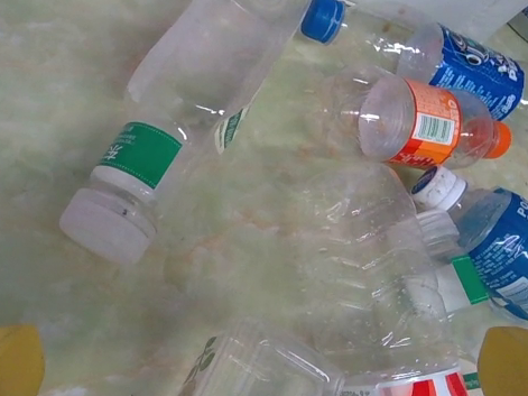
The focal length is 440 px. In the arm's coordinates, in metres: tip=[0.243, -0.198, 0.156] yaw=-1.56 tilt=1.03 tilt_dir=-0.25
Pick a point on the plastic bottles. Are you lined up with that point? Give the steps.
Plastic bottles: at (417, 122)
Spot straight below the gripper: (144, 365)
Gap right in the image ~ 0.139 m
Gap up in the image ~ 0.142 m
Image right, in the arm's axes = (cos(yaw), sin(yaw)) = (cos(-1.56), sin(-1.56)) = (0.011, -1.000)
Image up, in the arm's axes = (-sin(yaw), cos(yaw)) = (1.000, 0.011)
Move = gap right * image right + gap up * image up = 0.139 * (0.011, -1.000) + 0.142 * (1.000, 0.011) = (0.144, -0.137) m
Goal = tip + move = (0.243, -0.198) + (0.144, -0.137) = (0.387, -0.335) m
Distance to move = sqrt(0.144**2 + (-0.137)**2) = 0.199 m
Lined up (within 0.02 m)? 0.199 >= 0.02, so no
